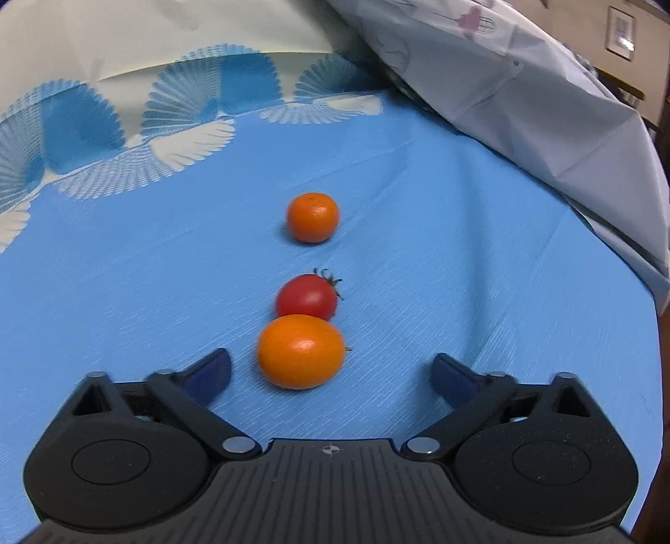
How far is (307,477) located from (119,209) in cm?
29.6

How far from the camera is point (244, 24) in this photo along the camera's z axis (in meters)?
0.382

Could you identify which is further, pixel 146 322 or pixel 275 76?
pixel 275 76

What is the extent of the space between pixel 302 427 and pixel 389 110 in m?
0.527

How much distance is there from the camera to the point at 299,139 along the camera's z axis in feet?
1.193

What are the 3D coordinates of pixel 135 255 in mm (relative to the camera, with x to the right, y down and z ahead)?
(-145, -18, 199)

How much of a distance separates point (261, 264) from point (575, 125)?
404 millimetres

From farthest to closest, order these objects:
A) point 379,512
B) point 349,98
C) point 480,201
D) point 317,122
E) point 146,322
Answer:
point 349,98 → point 317,122 → point 480,201 → point 146,322 → point 379,512

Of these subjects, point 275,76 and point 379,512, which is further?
point 275,76

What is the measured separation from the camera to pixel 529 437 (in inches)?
2.06

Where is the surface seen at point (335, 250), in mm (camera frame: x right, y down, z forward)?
(2, -21, 214)

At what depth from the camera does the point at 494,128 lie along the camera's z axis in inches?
15.49

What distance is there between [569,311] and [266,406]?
0.679 ft

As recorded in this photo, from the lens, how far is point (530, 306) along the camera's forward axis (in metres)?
0.177

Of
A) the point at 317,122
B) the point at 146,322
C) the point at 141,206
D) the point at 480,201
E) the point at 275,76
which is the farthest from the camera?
the point at 275,76

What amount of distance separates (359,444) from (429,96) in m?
0.578

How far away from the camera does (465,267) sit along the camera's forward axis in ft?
0.663

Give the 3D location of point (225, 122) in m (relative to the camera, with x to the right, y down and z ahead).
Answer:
(-0.160, -0.237, 0.409)

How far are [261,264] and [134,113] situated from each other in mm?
365

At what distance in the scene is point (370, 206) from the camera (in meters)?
0.256

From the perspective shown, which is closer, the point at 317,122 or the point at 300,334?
the point at 300,334

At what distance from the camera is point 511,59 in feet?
0.997

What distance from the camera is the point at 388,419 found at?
127mm
